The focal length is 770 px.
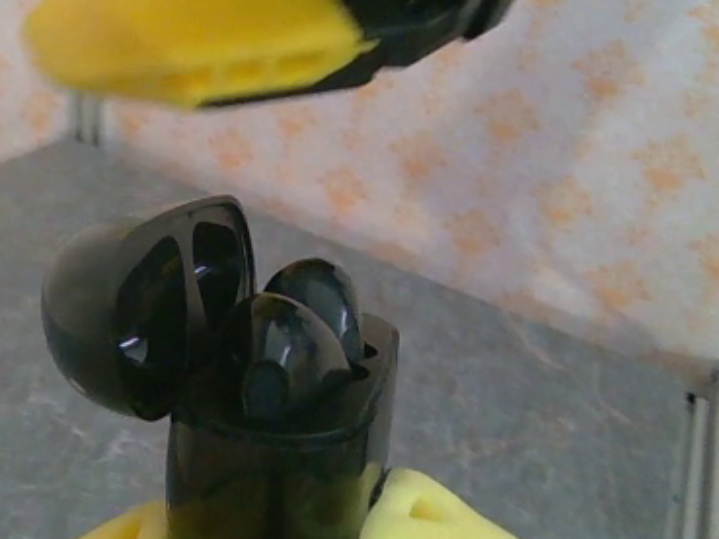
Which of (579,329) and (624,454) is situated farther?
(579,329)

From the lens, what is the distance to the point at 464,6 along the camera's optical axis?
15.4 centimetres

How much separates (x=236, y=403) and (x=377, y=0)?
0.340ft

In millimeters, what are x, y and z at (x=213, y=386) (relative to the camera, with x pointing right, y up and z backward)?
(-15, -12, -75)

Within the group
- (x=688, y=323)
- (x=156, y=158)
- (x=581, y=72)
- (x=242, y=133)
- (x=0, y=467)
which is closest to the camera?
(x=0, y=467)

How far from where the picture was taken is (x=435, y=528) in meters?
0.08

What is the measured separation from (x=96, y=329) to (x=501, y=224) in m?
0.72

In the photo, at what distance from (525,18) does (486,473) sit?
0.39m

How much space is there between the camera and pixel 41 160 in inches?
32.24

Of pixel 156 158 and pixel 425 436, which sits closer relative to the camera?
pixel 425 436

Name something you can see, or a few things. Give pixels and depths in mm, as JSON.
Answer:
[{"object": "glossy black plastic charging case", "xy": [277, 506], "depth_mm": 69}, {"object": "small black earbuds", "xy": [302, 331], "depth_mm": 74}]

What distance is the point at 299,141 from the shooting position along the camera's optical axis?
32.25 inches

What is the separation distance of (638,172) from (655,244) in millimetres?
68

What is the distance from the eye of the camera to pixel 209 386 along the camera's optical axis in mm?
75

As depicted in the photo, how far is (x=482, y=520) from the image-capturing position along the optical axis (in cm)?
8.1

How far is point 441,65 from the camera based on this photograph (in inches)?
28.62

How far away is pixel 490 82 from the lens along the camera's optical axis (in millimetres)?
716

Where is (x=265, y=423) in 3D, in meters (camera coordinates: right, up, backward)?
(-0.009, -0.014, -0.070)
